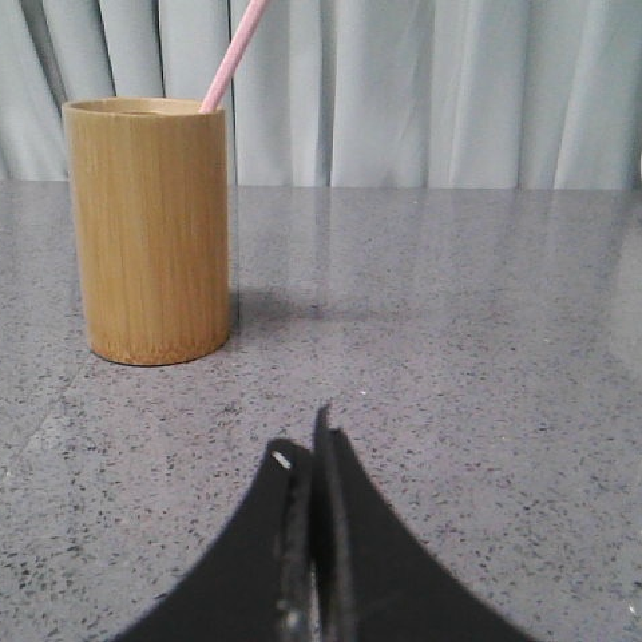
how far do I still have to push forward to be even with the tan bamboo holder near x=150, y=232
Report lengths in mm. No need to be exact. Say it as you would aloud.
Two hundred eighteen millimetres.
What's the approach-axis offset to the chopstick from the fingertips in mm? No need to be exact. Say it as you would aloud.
Two hundred forty-five millimetres.
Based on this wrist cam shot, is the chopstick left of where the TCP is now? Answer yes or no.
Yes.
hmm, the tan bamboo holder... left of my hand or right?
Left.
